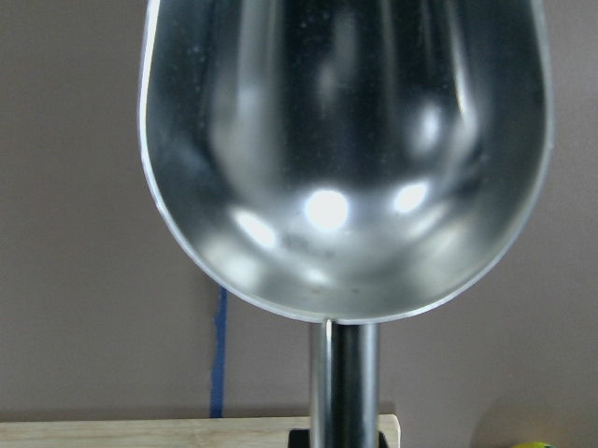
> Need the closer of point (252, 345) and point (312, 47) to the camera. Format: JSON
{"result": "point (312, 47)"}
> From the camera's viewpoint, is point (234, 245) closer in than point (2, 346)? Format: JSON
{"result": true}
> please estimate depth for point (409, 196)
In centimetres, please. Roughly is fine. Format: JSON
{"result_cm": 13}
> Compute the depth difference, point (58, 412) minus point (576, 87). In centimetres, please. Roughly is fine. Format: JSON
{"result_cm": 5}
